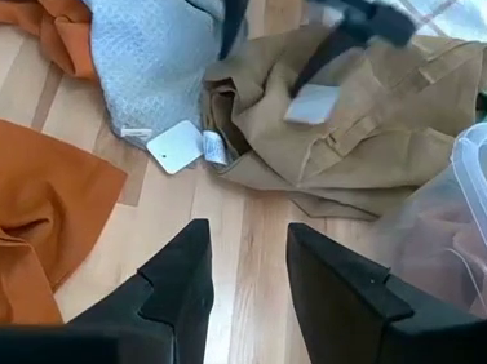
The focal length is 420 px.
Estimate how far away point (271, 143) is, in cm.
35.4
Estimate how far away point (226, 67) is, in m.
0.376
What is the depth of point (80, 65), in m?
0.341
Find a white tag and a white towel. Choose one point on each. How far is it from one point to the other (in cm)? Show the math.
White tag: at (175, 146), depth ≈ 36.2 cm
White towel: at (155, 7), depth ≈ 35.9 cm
Offset across the image ≈ 12.1 cm
Depth offset = 36.2 − 35.9 = 0.3 cm
Straight-line distance = √(offset across the image² + depth offset²) = √(12.1² + 0.3²) = 12.1 cm
